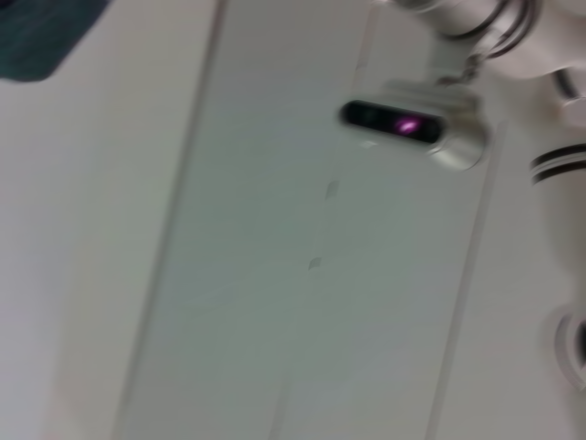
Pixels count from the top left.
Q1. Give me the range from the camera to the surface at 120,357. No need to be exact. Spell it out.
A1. One hundred twenty-six centimetres

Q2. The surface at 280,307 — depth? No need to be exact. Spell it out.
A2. One hundred thirty-eight centimetres

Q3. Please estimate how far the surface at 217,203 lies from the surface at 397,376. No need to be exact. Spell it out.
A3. Sixty-two centimetres

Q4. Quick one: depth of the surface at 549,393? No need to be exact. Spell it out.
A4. One hundred thirty-five centimetres

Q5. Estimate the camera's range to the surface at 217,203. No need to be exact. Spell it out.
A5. One hundred thirty-nine centimetres

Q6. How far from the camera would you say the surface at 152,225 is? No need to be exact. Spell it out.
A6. One hundred twenty-eight centimetres

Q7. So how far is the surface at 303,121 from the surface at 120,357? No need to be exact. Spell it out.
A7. Seventy-one centimetres

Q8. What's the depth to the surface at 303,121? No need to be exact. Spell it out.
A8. One hundred thirty-nine centimetres

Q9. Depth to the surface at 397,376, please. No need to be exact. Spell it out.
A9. One hundred thirty-seven centimetres

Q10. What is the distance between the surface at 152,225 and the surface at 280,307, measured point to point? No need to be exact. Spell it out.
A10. Thirty-seven centimetres

